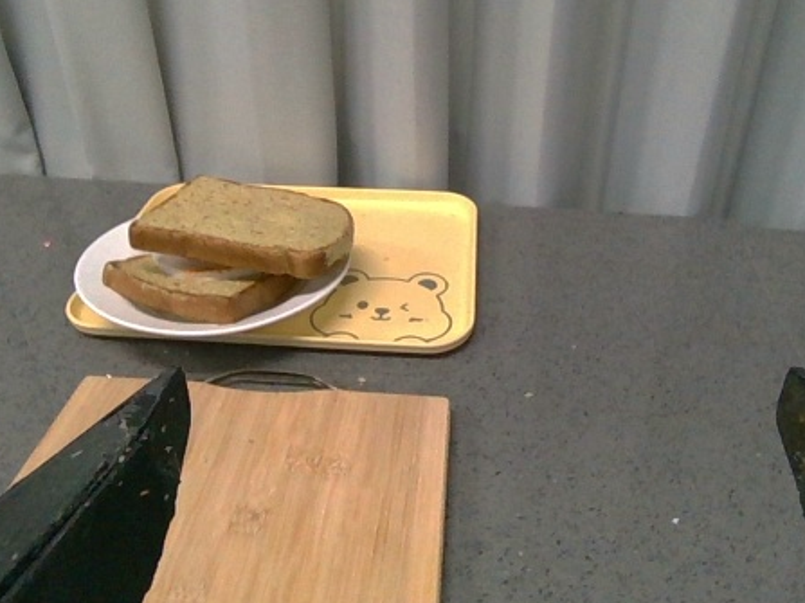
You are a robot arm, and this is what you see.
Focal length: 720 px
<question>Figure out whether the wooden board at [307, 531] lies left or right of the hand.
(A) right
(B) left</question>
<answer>B</answer>
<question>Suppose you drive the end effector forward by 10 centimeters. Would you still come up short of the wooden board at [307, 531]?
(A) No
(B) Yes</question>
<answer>B</answer>
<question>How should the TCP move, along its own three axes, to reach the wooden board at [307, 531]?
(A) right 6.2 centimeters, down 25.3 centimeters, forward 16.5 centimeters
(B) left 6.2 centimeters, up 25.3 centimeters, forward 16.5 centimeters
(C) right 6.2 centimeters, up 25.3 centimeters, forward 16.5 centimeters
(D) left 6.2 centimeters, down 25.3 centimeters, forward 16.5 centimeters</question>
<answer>D</answer>
